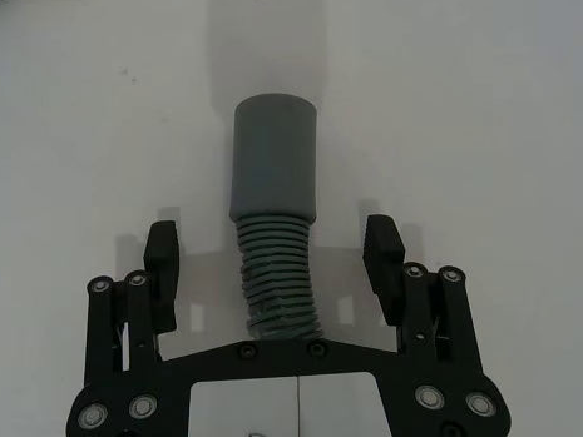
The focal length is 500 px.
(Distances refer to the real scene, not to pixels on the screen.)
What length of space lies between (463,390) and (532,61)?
14.2 centimetres

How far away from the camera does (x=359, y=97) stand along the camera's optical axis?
19.9cm

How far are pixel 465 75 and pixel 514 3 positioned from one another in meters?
0.037

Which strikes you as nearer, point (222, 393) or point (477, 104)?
point (222, 393)

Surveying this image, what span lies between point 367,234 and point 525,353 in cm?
7.5

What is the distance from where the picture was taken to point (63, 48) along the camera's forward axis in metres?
0.198

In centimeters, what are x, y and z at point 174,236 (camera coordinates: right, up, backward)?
(-4.2, -0.6, -17.4)

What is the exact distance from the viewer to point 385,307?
0.537 ft

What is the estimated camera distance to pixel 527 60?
0.201 m

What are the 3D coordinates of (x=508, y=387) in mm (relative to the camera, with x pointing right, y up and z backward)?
(78, -61, -190)

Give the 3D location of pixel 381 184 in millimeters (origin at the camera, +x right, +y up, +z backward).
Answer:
(35, 14, -197)

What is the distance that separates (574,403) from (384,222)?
9.6 centimetres

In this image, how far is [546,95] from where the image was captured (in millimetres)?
200

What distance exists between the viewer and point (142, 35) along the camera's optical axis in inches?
7.85

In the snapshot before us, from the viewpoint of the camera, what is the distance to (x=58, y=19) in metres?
0.199

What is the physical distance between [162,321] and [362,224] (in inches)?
3.34

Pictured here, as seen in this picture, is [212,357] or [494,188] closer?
[212,357]

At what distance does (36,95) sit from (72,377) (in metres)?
0.115

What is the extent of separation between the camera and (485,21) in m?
0.201

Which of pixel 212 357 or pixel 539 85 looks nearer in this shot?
pixel 212 357

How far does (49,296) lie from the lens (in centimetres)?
18.6
